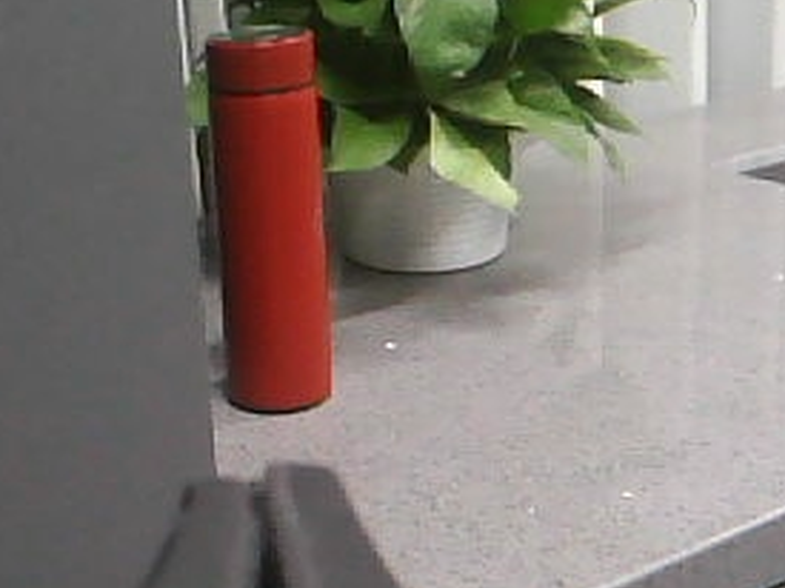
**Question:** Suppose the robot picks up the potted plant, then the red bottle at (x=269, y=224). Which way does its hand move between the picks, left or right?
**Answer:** left

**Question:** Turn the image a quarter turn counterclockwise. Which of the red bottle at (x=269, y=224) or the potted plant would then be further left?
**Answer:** the potted plant

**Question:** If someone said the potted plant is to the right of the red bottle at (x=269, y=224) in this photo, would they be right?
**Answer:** yes

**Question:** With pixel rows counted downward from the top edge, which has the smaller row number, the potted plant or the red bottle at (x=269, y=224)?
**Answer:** the potted plant

